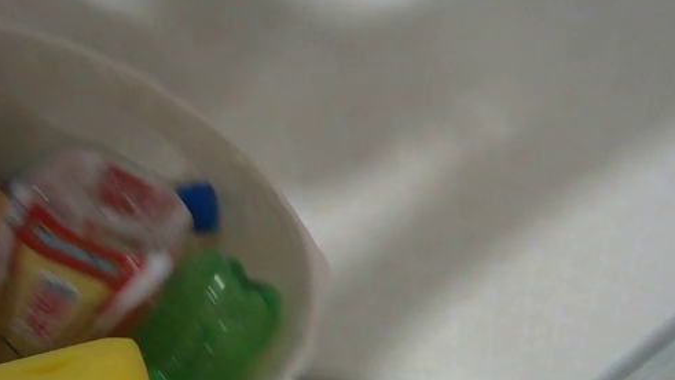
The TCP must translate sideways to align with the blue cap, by 14.0 cm to the left.
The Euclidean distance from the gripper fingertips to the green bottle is 20.0 cm.
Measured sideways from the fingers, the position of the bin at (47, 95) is 22.5 cm to the left.
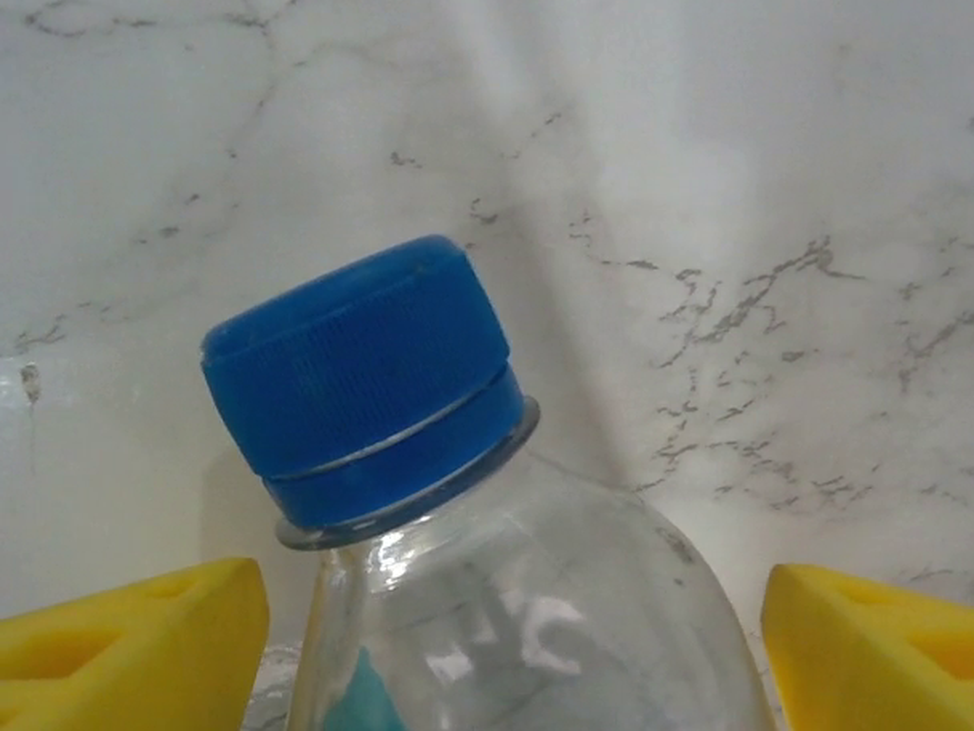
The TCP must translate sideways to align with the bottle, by 1.0 cm to the left.
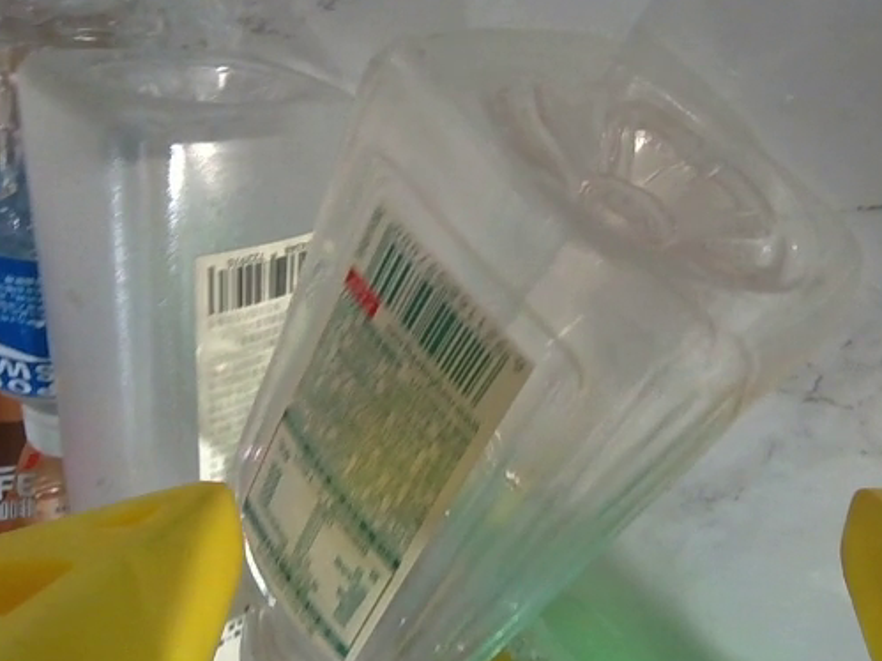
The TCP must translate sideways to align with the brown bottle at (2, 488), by 20.5 cm to the left.
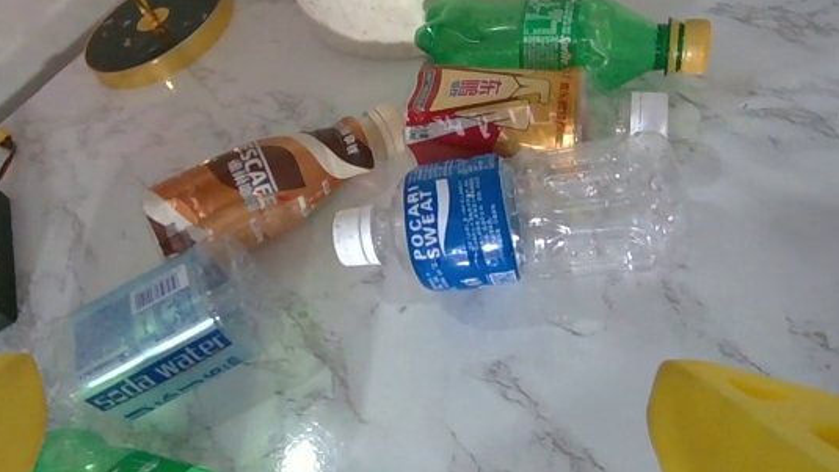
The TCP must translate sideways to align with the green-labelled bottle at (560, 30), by 11.6 cm to the right.
